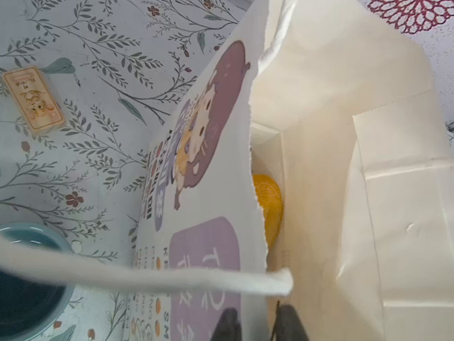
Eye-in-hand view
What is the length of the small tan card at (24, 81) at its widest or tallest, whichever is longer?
Approximately 62mm.

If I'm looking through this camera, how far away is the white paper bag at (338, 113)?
Approximately 230mm.

